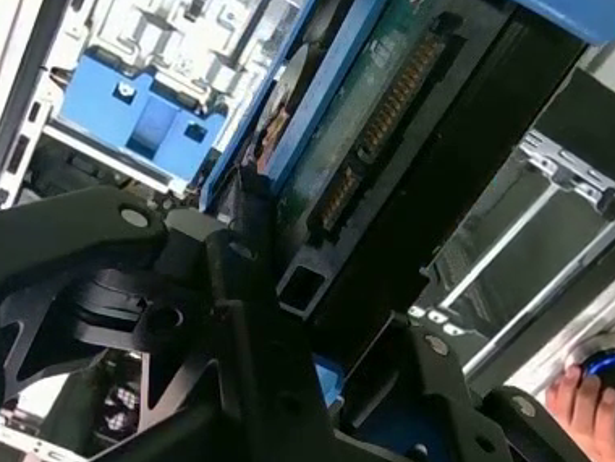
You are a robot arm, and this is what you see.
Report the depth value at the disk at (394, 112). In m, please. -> around 0.112 metres
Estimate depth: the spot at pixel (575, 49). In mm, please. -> around 104 millimetres
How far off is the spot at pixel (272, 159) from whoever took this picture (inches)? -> around 6.3 inches
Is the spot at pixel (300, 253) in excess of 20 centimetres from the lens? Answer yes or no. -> no
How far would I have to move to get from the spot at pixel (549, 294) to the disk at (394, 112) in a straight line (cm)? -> around 33.5 centimetres
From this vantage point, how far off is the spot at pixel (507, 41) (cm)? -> around 10.3 centimetres
